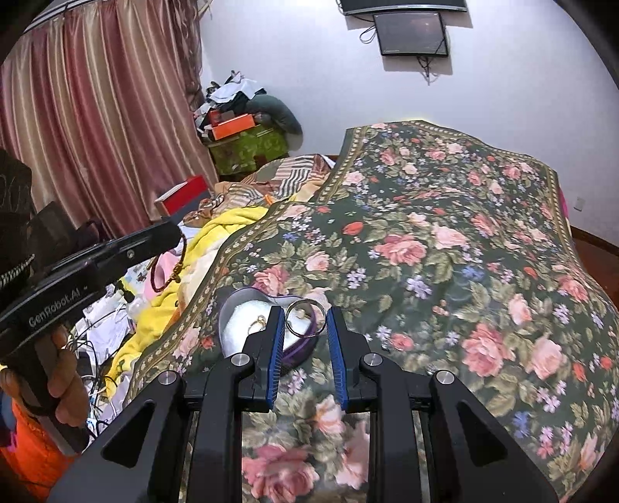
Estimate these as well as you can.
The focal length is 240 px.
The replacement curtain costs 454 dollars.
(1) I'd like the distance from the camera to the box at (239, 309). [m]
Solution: 0.250 m
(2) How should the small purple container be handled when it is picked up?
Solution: Hold it gently and keep it level so that nothing inside falls out.
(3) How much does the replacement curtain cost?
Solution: The replacement curtain costs 454 dollars.
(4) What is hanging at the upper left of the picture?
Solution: A striped curtain
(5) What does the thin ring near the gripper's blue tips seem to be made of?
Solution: Shiny metal
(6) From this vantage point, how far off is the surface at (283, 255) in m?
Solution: 0.336 m
